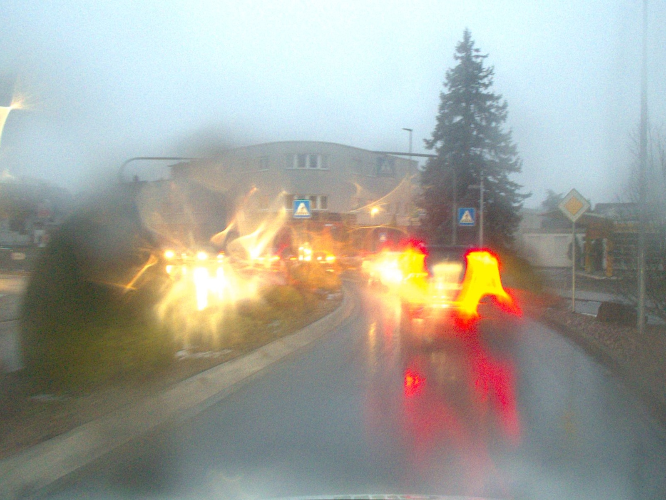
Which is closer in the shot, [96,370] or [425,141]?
[96,370]

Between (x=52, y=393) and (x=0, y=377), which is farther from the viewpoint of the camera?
(x=52, y=393)

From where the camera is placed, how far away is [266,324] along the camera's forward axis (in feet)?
34.6

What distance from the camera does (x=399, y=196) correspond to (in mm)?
71851

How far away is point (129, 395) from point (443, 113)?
39.0 m

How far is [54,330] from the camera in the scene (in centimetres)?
649

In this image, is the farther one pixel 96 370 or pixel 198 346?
pixel 198 346

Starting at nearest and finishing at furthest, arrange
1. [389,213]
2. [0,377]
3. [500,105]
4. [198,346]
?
[0,377]
[198,346]
[500,105]
[389,213]

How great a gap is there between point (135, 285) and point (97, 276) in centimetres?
36

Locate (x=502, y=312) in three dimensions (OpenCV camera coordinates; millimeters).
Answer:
(3096, 1084, 12189)

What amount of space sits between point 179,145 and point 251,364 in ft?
92.0

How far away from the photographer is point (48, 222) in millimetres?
6731

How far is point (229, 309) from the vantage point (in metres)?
11.5

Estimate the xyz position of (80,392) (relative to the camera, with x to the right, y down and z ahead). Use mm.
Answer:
(-2441, 1312, 6570)

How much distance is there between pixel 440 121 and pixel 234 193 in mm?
29354

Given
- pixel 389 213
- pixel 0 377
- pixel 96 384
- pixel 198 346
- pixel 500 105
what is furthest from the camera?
pixel 389 213

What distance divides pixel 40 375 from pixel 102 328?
832 millimetres

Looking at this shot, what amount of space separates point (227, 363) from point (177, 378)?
93cm

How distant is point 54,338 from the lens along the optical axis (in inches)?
256

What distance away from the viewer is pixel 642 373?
26.1ft

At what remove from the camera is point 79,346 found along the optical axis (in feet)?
21.2

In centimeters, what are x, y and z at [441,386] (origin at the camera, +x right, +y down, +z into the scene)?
(200, 239, 1240)

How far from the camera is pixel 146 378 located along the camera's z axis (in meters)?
6.76
